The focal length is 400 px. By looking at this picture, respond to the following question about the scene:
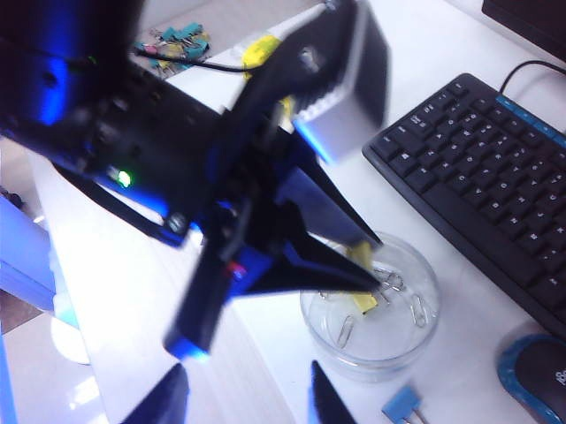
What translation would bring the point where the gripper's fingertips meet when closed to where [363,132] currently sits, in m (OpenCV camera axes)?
(0.033, -0.062, 0.032)

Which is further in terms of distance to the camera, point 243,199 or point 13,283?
point 13,283

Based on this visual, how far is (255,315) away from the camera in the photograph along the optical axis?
35.4 centimetres

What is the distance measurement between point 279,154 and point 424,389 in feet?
0.727

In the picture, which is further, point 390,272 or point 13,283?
point 13,283

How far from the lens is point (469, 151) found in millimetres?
380

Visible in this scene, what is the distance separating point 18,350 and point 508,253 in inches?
59.92

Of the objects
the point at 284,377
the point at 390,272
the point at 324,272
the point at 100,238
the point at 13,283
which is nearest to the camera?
the point at 324,272

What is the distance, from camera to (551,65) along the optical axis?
452mm

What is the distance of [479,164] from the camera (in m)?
0.371

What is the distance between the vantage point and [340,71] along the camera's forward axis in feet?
0.386

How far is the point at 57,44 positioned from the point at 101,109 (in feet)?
0.102

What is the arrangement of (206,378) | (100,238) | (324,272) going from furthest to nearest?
(100,238)
(206,378)
(324,272)

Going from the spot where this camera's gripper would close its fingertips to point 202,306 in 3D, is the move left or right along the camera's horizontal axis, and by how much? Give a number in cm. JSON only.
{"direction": "left", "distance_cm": 2.3}

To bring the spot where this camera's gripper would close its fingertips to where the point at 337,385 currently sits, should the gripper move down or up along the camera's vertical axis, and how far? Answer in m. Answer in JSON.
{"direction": "down", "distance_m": 0.099}

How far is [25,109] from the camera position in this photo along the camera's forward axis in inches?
6.19

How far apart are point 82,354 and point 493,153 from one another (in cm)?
126.2

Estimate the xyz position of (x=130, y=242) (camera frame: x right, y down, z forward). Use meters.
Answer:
(-0.186, 0.038, 0.475)

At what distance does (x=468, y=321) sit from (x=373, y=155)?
0.582 feet

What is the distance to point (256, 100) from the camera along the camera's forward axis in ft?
0.439

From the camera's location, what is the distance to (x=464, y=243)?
13.61 inches

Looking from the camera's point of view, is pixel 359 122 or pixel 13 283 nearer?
pixel 359 122

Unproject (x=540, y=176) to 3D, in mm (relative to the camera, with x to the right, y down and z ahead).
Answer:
(221, -30, 353)

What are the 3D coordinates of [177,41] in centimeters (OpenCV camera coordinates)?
(-17.9, -27.5, 65.4)

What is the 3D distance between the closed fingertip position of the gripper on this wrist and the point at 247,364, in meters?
0.314

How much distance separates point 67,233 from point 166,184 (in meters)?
0.391

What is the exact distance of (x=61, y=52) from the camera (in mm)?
139
